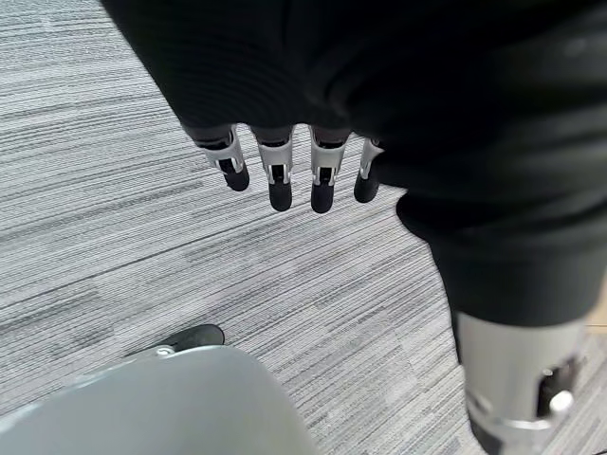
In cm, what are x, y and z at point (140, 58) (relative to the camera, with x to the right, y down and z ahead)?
(-4.5, -5.0, 7.9)

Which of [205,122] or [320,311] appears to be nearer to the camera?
[205,122]

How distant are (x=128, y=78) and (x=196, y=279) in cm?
47.0

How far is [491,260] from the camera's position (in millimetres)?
83

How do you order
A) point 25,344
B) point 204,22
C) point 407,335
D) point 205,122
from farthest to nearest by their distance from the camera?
point 407,335 > point 25,344 > point 205,122 > point 204,22

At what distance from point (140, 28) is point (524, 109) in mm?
87

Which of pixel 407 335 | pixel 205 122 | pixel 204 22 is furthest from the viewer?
pixel 407 335

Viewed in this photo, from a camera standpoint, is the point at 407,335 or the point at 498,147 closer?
the point at 498,147

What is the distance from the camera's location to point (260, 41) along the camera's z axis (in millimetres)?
65

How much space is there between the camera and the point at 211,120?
0.101 metres

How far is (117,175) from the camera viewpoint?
0.596 m

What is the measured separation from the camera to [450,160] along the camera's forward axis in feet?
0.228

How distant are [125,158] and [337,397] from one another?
26.35 inches

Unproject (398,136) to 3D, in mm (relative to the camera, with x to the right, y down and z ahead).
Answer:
(22, -27, 74)

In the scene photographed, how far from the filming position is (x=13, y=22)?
0.597 m

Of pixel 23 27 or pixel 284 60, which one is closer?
pixel 284 60

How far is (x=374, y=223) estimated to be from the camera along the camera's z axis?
0.816 metres

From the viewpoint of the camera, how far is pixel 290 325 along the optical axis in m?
0.644

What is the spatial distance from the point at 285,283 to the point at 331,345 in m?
0.174

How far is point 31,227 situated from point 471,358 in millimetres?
700

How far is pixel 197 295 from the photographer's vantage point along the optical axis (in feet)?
1.949

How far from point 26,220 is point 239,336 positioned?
436 mm

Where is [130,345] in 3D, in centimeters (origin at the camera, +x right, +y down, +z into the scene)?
(-32.4, 18.2, 54.3)
